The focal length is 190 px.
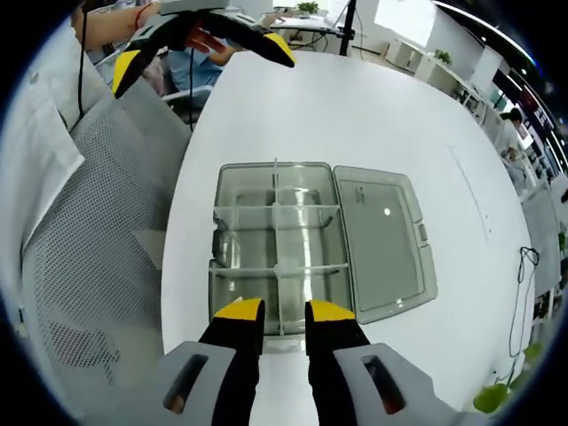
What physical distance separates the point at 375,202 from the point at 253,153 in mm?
173

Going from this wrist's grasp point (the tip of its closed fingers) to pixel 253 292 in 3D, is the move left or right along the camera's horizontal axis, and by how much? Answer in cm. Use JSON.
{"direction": "left", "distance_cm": 3.5}

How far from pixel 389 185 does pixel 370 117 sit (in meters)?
0.193

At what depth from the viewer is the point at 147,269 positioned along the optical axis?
0.187m

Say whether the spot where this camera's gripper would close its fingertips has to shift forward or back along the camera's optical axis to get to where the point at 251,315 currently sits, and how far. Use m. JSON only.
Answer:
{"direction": "back", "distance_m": 0.037}

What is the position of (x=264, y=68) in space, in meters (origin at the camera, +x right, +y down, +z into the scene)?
(-0.052, -0.398, 0.387)

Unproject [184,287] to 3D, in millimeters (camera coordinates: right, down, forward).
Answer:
(-109, 77, 173)

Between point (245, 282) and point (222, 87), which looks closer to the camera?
point (245, 282)

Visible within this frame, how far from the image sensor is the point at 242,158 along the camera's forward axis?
246 millimetres

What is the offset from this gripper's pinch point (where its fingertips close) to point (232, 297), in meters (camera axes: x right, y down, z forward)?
(-0.056, 0.020, 0.048)

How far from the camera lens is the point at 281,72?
377 mm

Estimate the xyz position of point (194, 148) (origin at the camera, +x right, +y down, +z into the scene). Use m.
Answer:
(-0.139, -0.106, 0.254)

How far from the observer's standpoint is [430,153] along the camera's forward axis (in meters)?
0.283

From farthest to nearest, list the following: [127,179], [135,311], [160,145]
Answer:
[160,145], [127,179], [135,311]

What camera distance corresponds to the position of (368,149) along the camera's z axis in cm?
26.7

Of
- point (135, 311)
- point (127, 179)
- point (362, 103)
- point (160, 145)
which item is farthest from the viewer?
point (362, 103)

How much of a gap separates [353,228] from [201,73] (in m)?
1.000

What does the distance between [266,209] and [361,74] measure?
0.554 m

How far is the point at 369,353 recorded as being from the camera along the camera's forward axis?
53mm

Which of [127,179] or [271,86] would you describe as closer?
[127,179]

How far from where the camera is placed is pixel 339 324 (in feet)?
0.257

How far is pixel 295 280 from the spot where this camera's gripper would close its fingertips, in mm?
58

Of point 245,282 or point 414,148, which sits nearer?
point 245,282

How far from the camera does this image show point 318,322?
0.082m

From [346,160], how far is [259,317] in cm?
23.6

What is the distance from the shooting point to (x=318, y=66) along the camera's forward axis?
41.4 centimetres

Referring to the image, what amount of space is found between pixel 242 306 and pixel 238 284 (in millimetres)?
88
